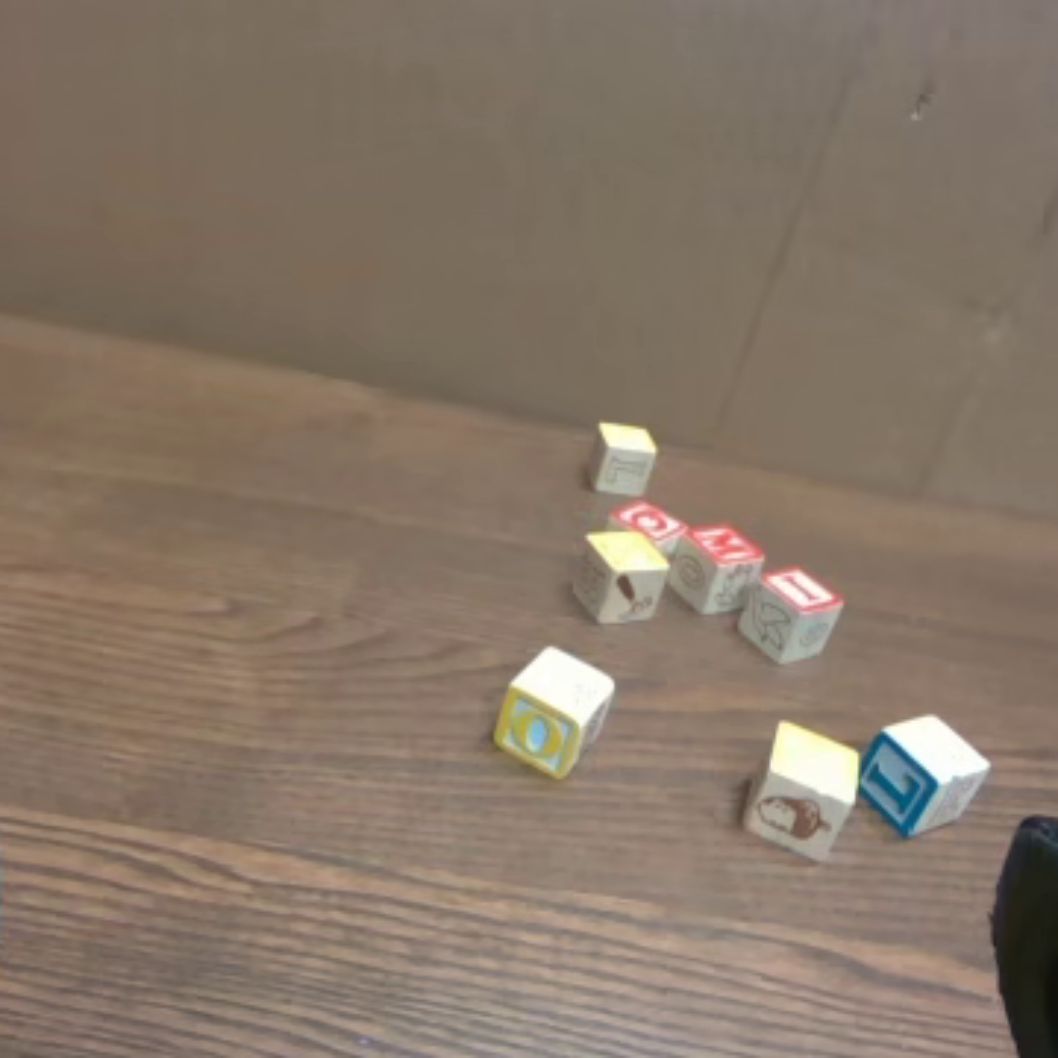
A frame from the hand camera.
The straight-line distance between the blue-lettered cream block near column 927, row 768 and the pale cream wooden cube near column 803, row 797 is 5.4 centimetres.
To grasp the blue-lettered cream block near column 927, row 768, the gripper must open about 4.2 centimetres.
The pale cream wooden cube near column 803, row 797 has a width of 3.1 centimetres.
